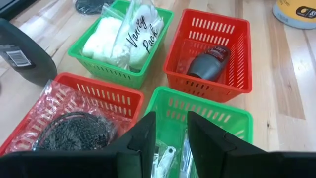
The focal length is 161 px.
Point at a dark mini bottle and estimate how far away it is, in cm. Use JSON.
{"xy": [208, 63], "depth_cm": 23.2}
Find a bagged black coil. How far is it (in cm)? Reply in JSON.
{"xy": [74, 130], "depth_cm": 17.7}
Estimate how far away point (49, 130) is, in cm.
17.3
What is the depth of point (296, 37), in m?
0.337
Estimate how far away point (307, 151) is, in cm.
22.0
